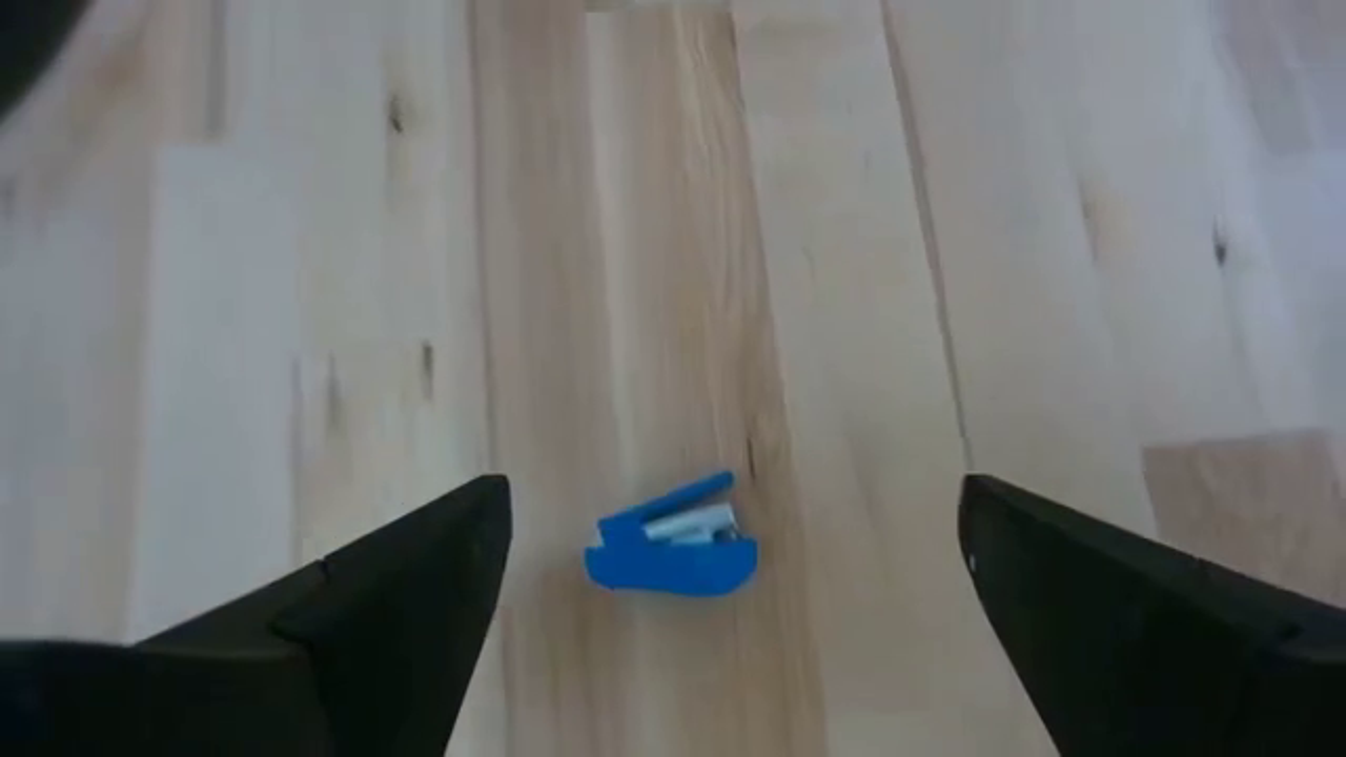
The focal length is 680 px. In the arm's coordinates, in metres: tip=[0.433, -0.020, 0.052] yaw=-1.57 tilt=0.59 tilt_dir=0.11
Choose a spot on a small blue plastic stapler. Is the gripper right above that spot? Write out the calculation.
Small blue plastic stapler: pixel (674, 545)
Going straight down, the gripper lands at: (737, 518)
Gap right in the image ~ -0.015 m
Gap up in the image ~ -0.006 m
Image right, in the arm's axes = (cos(yaw), sin(yaw)) = (cos(-1.57), sin(-1.57)) = (0.001, -1.000)
Image up, in the arm's axes = (-sin(yaw), cos(yaw)) = (1.000, 0.001)
Move = gap right * image right + gap up * image up = -0.015 * (0.001, -1.000) + (-0.006) * (1.000, 0.001) = (-0.006, 0.015) m
Goal = tip + move = (0.433, -0.020) + (-0.006, 0.015) = (0.427, -0.005) m
Distance to move = sqrt((-0.006)**2 + 0.015**2) = 0.016 m
Lined up (within 0.02 m)? 0.016 < 0.02, so yes
